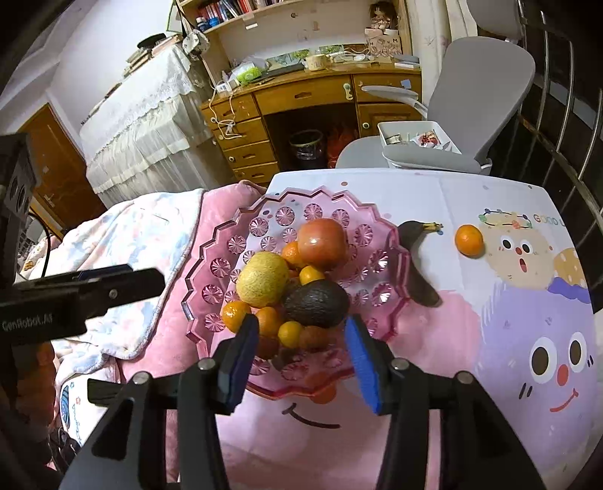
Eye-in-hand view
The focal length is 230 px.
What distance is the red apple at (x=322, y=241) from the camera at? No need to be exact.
26 centimetres

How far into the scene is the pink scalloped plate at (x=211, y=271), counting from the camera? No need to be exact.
31 centimetres

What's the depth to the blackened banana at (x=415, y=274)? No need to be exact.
27 centimetres

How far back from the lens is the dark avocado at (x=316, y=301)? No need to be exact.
24 centimetres

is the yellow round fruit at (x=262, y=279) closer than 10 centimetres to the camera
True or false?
False

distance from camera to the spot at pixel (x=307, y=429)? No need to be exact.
21 centimetres

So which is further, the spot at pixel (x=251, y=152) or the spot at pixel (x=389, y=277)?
The spot at pixel (x=251, y=152)

